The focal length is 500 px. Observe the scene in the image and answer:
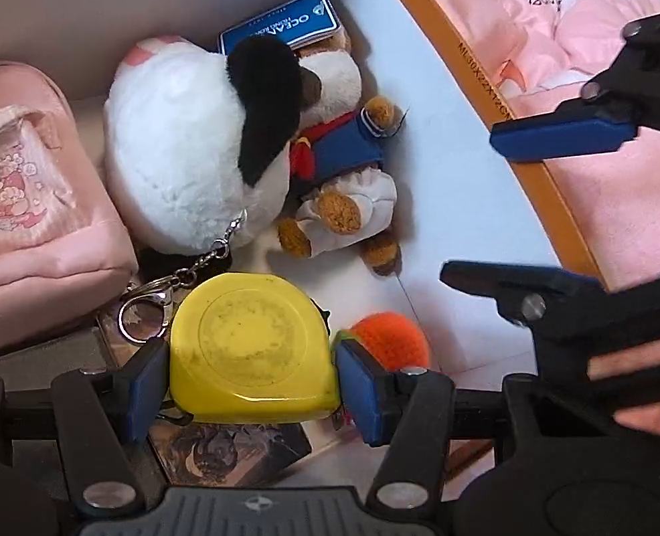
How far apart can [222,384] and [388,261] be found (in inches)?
5.54

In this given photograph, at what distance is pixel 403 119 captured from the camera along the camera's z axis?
230 millimetres

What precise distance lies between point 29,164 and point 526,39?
0.449 meters

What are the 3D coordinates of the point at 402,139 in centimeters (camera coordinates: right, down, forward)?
(3.6, -6.2, 23.7)

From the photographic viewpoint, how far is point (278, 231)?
24.5 cm

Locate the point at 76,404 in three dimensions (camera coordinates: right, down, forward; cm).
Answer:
(-4.6, 2.6, 8.2)

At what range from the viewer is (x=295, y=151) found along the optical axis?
221 mm

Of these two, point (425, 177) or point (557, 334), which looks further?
point (425, 177)

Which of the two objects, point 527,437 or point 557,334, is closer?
point 527,437

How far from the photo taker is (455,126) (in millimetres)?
207

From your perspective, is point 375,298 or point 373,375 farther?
point 375,298

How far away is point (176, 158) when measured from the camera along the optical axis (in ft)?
0.542

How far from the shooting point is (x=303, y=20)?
217mm

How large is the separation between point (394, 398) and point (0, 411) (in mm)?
82

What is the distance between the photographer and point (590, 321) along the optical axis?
109 millimetres

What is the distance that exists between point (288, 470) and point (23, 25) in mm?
218

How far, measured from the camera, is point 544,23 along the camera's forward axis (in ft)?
1.506

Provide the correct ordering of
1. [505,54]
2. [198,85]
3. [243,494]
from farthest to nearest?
[505,54] > [198,85] > [243,494]

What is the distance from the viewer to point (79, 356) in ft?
0.530

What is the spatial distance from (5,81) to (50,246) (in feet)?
0.265

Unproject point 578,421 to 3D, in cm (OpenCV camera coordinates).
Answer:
(4.7, 2.9, 8.3)

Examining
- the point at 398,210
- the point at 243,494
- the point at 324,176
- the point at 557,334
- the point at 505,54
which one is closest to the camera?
the point at 243,494

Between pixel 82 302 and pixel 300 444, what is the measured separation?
0.101 metres
